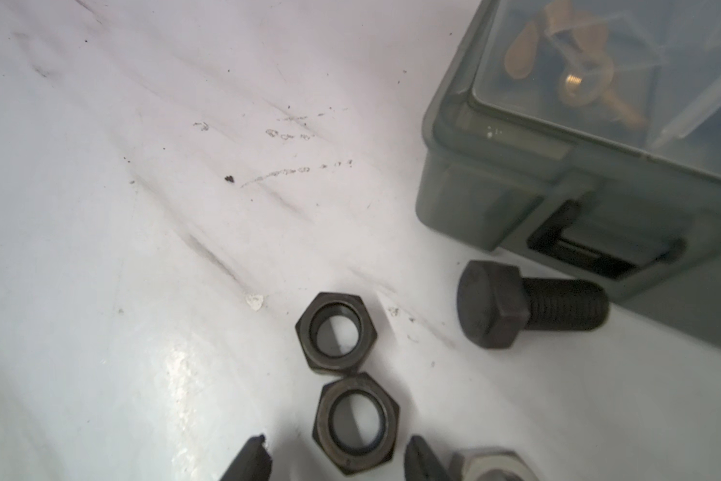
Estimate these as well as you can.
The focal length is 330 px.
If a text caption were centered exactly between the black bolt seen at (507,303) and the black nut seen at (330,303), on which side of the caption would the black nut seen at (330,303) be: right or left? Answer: left
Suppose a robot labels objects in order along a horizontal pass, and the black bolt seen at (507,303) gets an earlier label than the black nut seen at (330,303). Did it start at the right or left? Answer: right
